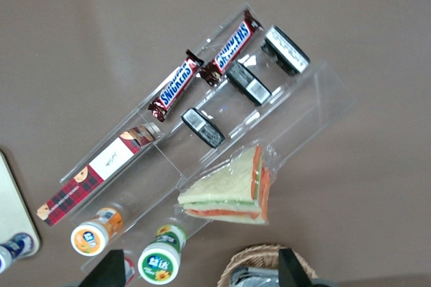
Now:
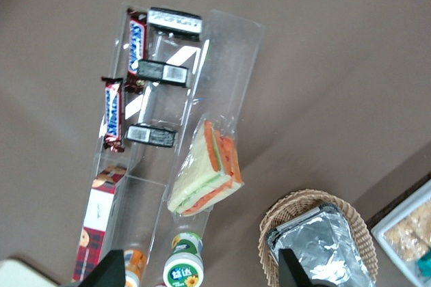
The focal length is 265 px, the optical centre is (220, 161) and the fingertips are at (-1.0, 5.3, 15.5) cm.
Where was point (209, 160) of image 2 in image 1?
[250, 185]
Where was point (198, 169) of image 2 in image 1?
[234, 185]
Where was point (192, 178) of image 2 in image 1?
[224, 189]
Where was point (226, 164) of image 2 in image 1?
[260, 196]
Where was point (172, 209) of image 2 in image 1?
[181, 201]
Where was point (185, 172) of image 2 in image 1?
[217, 179]
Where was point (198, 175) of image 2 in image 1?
[231, 191]
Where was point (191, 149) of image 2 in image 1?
[233, 162]
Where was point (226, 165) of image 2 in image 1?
[260, 197]
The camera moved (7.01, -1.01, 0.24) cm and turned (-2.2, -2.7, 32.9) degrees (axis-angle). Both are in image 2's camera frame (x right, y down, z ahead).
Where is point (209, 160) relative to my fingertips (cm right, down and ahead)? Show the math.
Same point in image 1: (250, 185)
Lens distortion: small
With the camera's turn undone = (250, 185) rotated by (2.2, 2.7, -32.9) degrees = (267, 152)
Disparity in x = 267 − 209 = 58 px
Pixels from centre = 267 − 220 = 47 px
Depth = (focal length × move right − pixels from centre × move ahead) ÷ disparity = (265 × 7.01 − 47 × 0.24) ÷ 58 = (1857.65 − 11.28) ÷ 58 = 1846.37 ÷ 58 = 31.8 cm
Right of the camera = (x − centre x) × depth ÷ focal length = (209 − 220) × 31.8 ÷ 265 = -1.3 cm
Down from the camera = (y − centre y) × depth ÷ focal length = (160 − 161) × 31.8 ÷ 265 = -0.1 cm
From the fingertips = (right, down, depth) − fingertips = (-1.3, -0.1, 31.8) − (-1.0, 5.3, 15.5) = (-0.3, -5.4, 16.3) cm
Between the fingers? no
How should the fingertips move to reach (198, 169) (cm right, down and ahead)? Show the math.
Same point in image 1: (234, 185)
Lens distortion: small
With the camera's turn undone = (234, 185) rotated by (2.2, 2.7, -32.9) degrees = (254, 160)
Disparity in x = 254 − 198 = 56 px
Pixels from centre = 254 − 220 = 34 px
Depth = (focal length × move right − pixels from centre × move ahead) ÷ disparity = (265 × 7.01 − 34 × 0.24) ÷ 56 = (1857.65 − 8.16) ÷ 56 = 1849.49 ÷ 56 = 33.0 cm
Right of the camera = (x − centre x) × depth ÷ focal length = (198 − 220) × 33.0 ÷ 265 = -2.7 cm
Down from the camera = (y − centre y) × depth ÷ focal length = (169 − 161) × 33.0 ÷ 265 = 1.0 cm
From the fingertips = (right, down, depth) − fingertips = (-2.7, 1.0, 33.0) − (-1.0, 5.3, 15.5) = (-1.7, -4.3, 17.5) cm
Between the fingers? no
